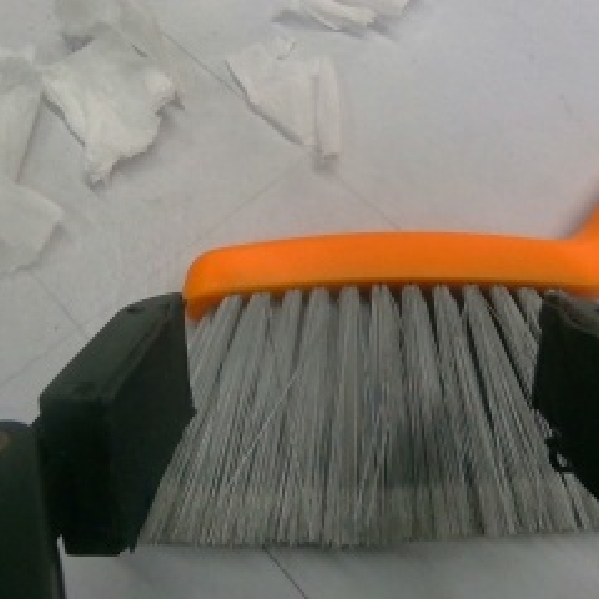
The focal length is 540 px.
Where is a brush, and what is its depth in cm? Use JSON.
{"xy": [363, 438], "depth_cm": 11.1}
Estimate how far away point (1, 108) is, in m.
0.185
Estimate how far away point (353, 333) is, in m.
0.138
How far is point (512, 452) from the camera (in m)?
0.114
